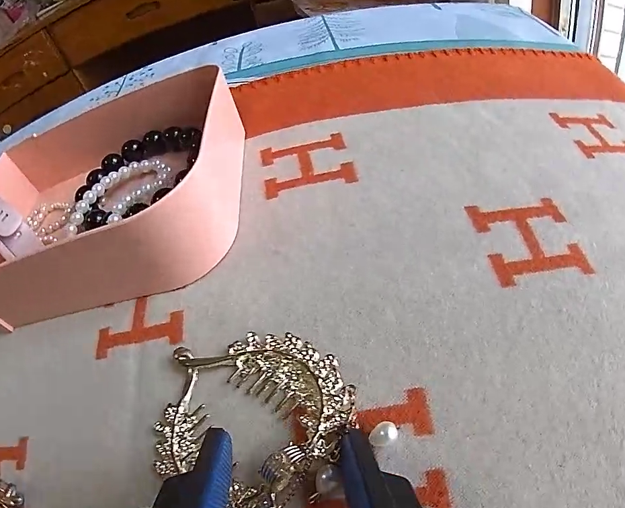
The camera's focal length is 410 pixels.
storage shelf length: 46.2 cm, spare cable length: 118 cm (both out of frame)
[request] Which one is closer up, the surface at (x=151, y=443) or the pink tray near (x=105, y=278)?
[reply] surface at (x=151, y=443)
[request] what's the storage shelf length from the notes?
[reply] The storage shelf is listed as 46.2 cm long.
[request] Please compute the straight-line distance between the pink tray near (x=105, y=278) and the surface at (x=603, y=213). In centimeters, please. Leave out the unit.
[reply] 23.2
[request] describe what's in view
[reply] A gripper's blue-tipped fingers are at an ornate gold leaf-like piece on a grey and orange blanket with H shapes, next to a pink container holding black and white beaded jewelry.
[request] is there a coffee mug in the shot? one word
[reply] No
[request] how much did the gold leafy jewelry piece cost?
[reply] Can't tell from the photo.
